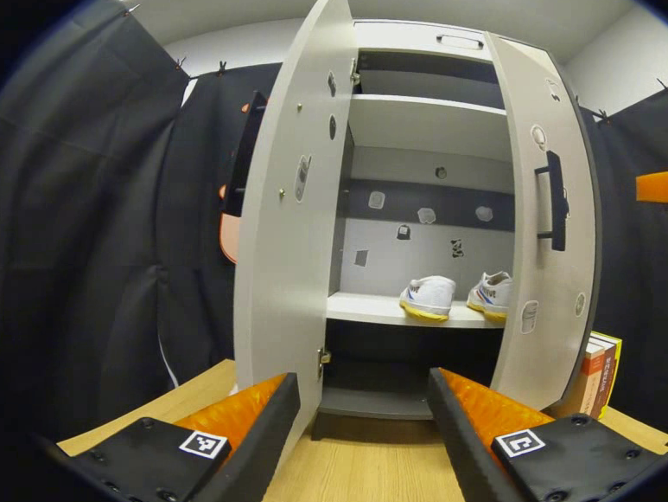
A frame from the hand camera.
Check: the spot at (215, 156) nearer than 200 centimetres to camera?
Yes
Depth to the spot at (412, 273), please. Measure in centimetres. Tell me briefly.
67.0 centimetres or so.
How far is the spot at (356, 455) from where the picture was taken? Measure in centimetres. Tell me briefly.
Maybe 37.8 centimetres.
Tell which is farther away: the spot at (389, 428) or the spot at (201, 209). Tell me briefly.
The spot at (201, 209) is further away.
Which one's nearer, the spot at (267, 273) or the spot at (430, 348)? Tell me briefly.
Should be the spot at (267, 273).
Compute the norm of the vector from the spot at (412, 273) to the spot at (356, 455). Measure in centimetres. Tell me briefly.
My estimate is 49.6 centimetres.
